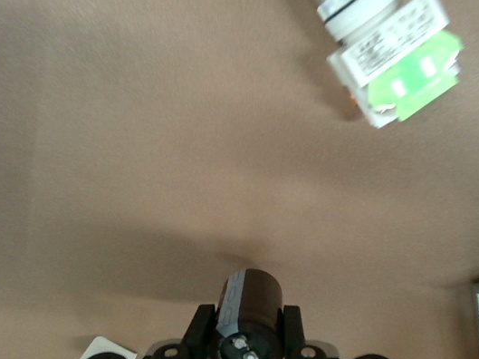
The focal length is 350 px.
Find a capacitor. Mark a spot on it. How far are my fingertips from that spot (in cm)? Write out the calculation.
Where the fingertips would meet: at (248, 338), depth ≈ 16.4 cm
Capacitor: at (247, 338), depth ≈ 13.7 cm
Forward = object depth - fingertip depth = 13.7 - 16.4 = -2.7 cm
Right of the fingertips ≈ 0.2 cm
Down from the fingertips ≈ -1.0 cm
Straight-line distance = sqrt(forward^2 + right^2 + down^2) = sqrt((-2.7)^2 + 0.2^2 + (-1.0)^2) = 2.9 cm
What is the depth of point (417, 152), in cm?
16.7
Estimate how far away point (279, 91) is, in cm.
15.5
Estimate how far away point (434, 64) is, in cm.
12.3
